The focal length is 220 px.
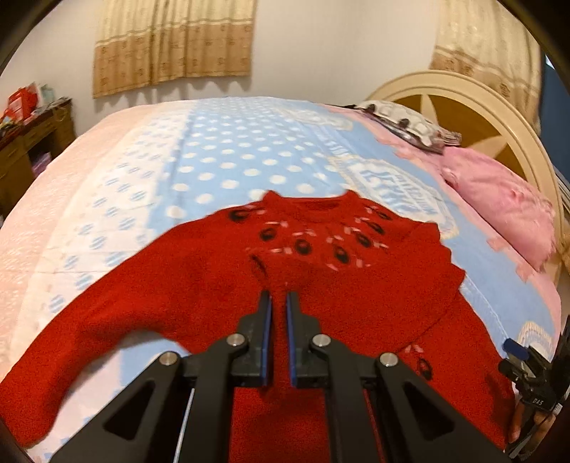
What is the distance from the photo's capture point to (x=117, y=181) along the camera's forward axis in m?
0.355

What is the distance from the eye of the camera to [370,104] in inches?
41.44

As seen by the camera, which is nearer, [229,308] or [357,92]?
[229,308]

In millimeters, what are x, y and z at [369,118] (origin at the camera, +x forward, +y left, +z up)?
(1060, -541, 739)

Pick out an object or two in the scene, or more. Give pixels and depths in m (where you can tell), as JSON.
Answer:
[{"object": "blue patterned bed cover", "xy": [249, 153], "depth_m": 0.475}, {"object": "cream headboard", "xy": [474, 103]}, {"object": "red knitted sweater", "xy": [200, 271], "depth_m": 0.237}]

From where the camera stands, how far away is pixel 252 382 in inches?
2.56

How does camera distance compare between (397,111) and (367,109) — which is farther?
(367,109)

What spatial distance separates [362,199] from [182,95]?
2.034 metres

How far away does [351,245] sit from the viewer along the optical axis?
29.9 cm

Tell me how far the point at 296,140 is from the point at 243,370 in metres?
0.611

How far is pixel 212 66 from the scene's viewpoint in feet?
4.524

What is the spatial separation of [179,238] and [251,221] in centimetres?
10.5

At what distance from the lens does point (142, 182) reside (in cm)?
35.9

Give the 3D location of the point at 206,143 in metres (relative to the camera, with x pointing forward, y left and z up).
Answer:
(0.503, 0.187, 0.257)

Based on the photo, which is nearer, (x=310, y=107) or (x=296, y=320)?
(x=296, y=320)

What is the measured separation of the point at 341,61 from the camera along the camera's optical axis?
1.575 m

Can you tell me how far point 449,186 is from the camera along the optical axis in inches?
22.43

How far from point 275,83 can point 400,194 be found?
191.9 centimetres
